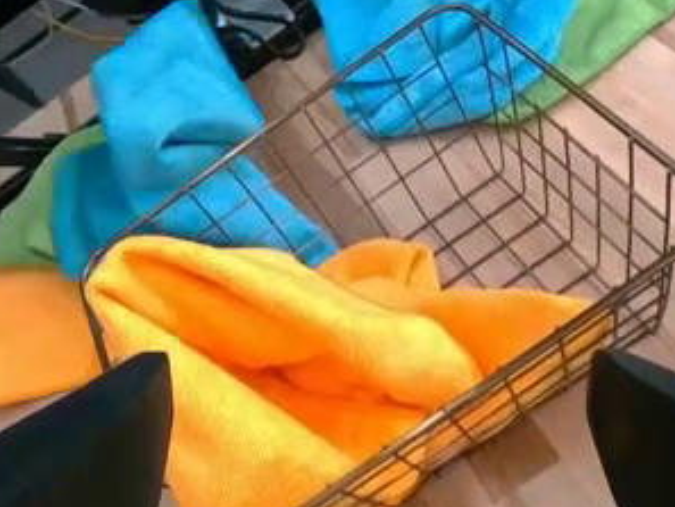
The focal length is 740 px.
Prompt: From the camera, how far is the point at (219,101)?
A. 84.5 centimetres B. 49.1 centimetres
Response: B. 49.1 centimetres

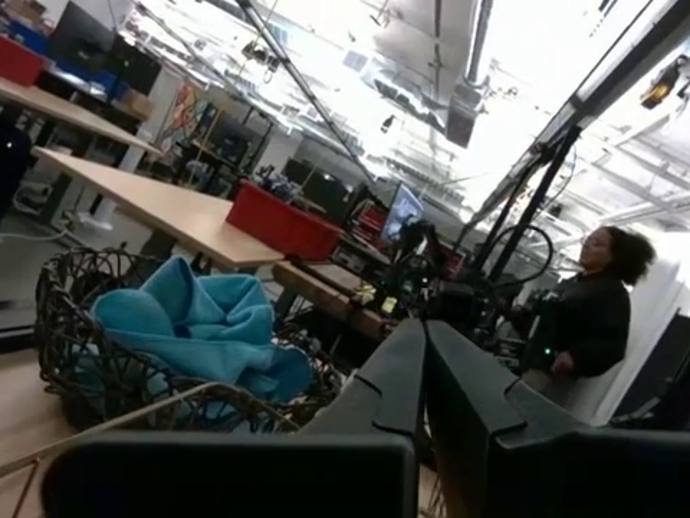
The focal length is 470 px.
Prompt: From the camera, how far is the point at (145,297)?
A. 62.4 centimetres B. 19.2 centimetres C. 28.4 centimetres D. 42.1 centimetres
Response: D. 42.1 centimetres

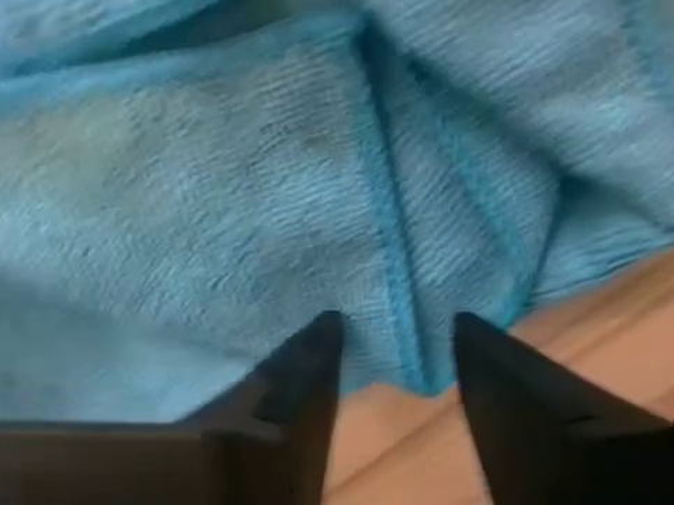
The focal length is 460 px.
Prompt: From the camera, how far is the point at (650,82)?
A. 13.7 centimetres B. 8.4 centimetres
Response: B. 8.4 centimetres

